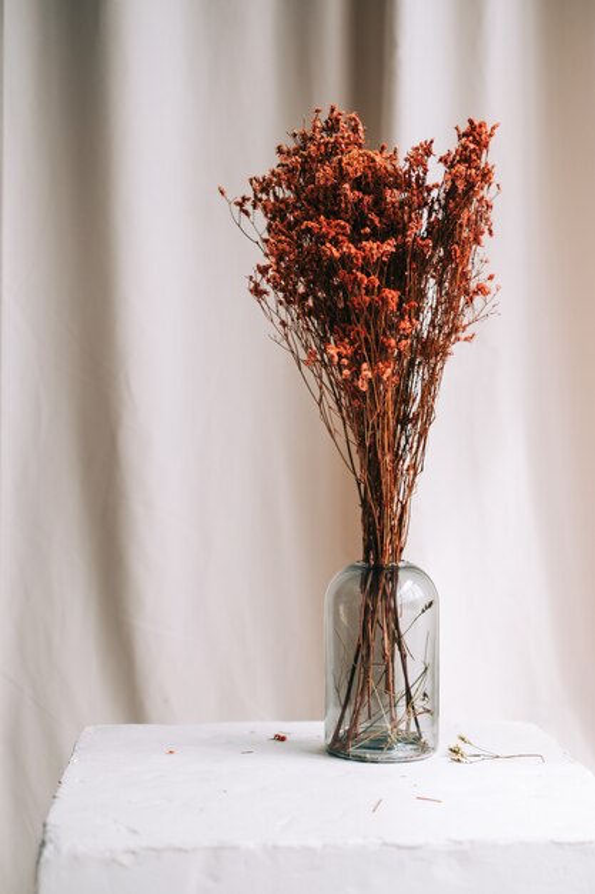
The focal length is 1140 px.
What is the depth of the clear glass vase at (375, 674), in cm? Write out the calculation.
Edge pixels: (382, 567), (382, 762)
True size ≈ 22.5 cm
Size in the image = 762 − 567 = 195 px
Distance = focal length × true size / size in the image = 1140 × 22.5 / 195 = 131.5 cm
